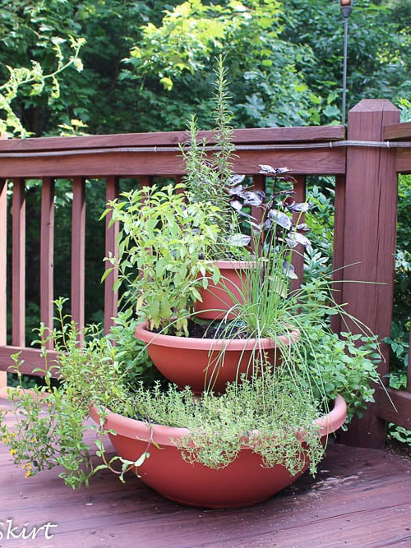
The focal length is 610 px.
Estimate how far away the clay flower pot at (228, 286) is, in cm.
173.3
